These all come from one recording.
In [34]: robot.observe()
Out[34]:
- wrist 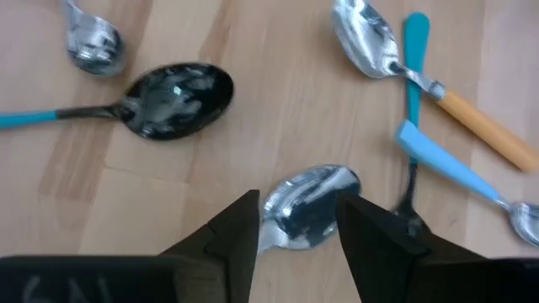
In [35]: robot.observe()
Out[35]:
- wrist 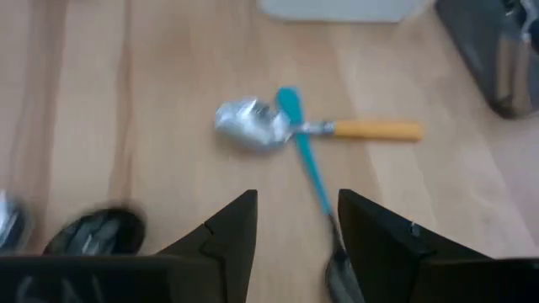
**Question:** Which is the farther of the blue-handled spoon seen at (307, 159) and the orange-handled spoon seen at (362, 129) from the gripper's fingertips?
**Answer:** orange-handled spoon

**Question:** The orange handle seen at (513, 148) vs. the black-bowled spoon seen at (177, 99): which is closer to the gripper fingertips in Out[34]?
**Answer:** black-bowled spoon

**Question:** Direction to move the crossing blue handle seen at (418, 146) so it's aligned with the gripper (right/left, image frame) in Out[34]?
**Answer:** left

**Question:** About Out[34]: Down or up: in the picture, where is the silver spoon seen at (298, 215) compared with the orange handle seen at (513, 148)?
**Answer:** down

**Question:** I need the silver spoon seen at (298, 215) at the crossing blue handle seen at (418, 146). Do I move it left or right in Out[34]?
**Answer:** right

